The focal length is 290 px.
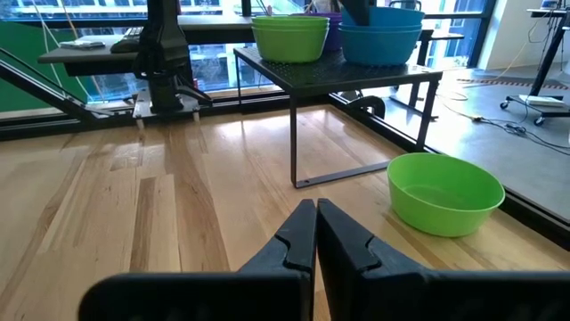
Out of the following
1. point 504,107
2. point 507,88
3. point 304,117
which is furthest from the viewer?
point 507,88

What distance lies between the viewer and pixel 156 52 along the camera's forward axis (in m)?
0.531

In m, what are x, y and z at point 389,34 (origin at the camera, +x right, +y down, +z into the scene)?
(0.132, -0.169, 0.380)

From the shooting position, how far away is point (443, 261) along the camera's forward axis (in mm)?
278

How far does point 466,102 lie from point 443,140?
131.7cm

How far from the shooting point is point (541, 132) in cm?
278.2

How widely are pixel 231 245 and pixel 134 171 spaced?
0.735ft

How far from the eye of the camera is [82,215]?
13.30 inches

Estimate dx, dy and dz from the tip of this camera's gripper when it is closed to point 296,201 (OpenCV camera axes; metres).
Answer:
(-0.003, 0.031, 0.255)

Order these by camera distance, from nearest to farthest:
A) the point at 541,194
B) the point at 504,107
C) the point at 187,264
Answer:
the point at 187,264 → the point at 541,194 → the point at 504,107

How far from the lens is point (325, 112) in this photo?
64.9 cm

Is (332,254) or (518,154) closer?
(332,254)

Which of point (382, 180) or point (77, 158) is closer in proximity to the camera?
point (382, 180)

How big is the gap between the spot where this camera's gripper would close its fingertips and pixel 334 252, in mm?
36

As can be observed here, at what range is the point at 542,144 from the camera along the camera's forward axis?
2.528 metres

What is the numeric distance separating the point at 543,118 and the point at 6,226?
4.108m

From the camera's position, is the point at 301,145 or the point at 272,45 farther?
the point at 301,145

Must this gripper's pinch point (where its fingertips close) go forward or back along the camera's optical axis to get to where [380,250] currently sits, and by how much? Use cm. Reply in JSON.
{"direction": "back", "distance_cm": 4.3}

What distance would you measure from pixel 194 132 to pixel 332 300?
519 mm

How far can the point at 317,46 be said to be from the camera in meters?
0.427

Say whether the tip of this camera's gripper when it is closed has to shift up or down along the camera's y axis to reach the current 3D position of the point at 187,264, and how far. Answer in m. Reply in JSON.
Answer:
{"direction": "down", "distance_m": 0.079}

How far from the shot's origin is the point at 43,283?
25.6cm

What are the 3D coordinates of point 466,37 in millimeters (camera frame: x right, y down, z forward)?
(2773, -1950, 4496)

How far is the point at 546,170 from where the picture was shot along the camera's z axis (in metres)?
2.150

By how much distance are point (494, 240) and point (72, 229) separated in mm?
459

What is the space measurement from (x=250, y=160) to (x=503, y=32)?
18.181 feet

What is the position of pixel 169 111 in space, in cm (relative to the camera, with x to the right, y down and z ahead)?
(-24.5, -10.4, 58.7)
